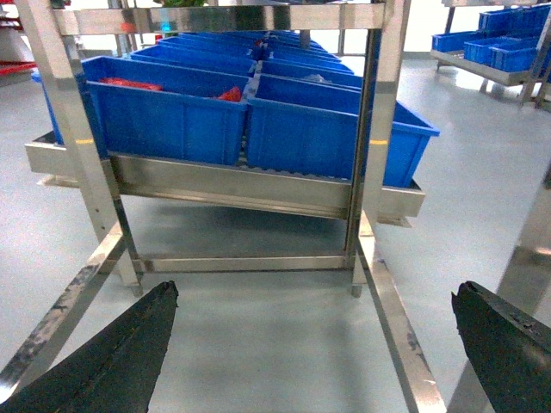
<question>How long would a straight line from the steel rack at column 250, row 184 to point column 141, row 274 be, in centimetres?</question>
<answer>36.5 cm</answer>
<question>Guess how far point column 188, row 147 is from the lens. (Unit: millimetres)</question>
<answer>856 mm</answer>
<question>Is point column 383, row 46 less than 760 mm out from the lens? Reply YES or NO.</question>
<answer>YES</answer>
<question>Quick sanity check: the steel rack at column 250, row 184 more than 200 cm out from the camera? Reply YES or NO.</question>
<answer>NO</answer>
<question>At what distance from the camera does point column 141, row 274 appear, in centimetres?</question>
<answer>88.8 cm</answer>
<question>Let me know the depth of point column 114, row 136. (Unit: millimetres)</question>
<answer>847 mm</answer>
